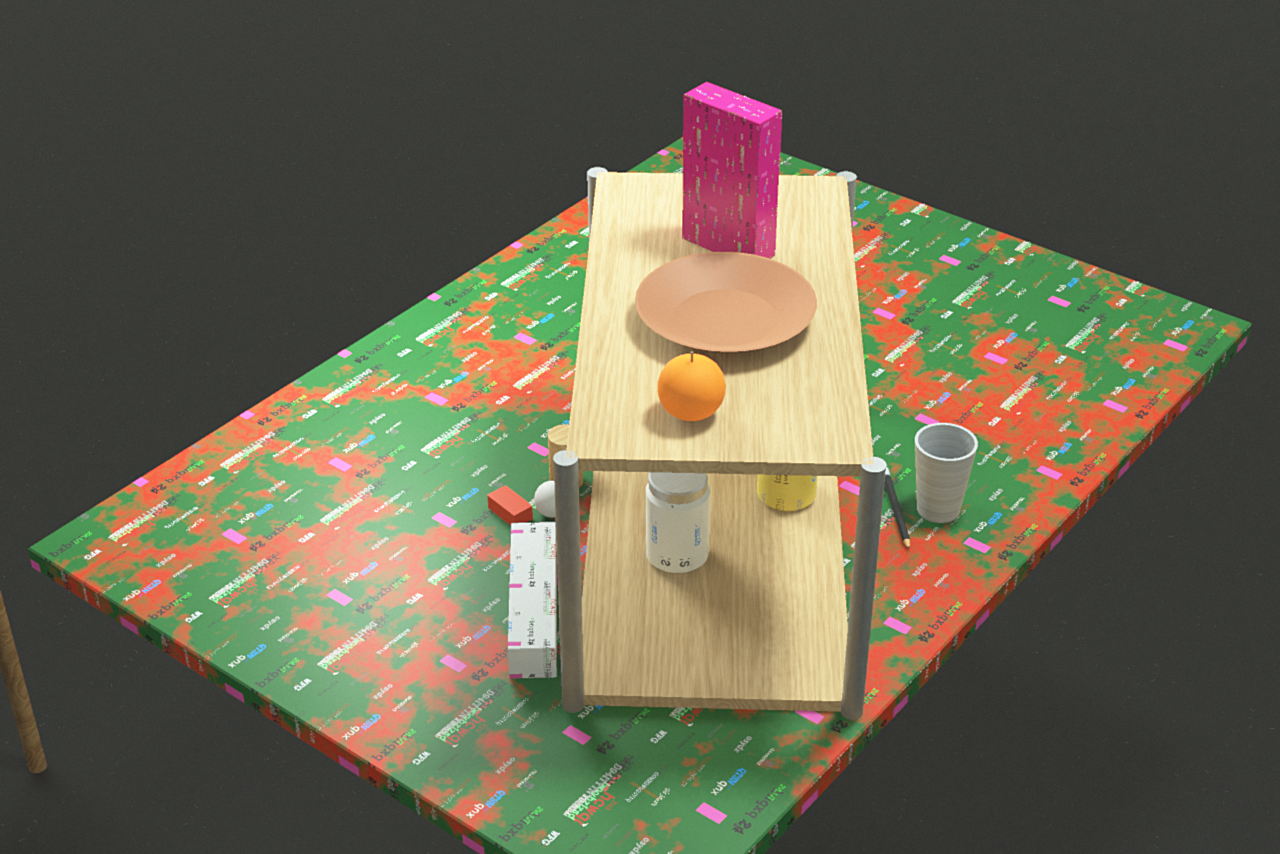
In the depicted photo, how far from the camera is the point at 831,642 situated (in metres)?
1.945

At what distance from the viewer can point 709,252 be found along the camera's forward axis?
1.942 m

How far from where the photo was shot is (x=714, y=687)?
1894mm

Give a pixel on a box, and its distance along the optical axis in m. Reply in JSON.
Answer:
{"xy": [730, 172], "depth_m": 1.916}

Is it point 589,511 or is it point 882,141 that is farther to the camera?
point 882,141

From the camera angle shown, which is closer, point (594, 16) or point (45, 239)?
point (45, 239)

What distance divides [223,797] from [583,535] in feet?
3.877

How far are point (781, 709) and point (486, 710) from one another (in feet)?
0.942

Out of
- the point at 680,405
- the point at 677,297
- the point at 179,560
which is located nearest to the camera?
the point at 680,405

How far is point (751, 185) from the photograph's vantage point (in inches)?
75.02

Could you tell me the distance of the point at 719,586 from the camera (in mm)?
2013

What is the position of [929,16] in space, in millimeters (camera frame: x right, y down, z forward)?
(786, -1115, 5269)

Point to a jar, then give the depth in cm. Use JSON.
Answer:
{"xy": [677, 520], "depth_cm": 197.9}

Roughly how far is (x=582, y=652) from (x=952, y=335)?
785 mm

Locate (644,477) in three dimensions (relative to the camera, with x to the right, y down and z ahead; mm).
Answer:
(5, 56, 2159)

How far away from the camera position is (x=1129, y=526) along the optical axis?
11.610ft

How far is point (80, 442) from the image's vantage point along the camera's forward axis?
12.299ft

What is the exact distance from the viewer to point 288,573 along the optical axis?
2.052 meters

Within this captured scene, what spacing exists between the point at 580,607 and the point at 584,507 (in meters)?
0.337
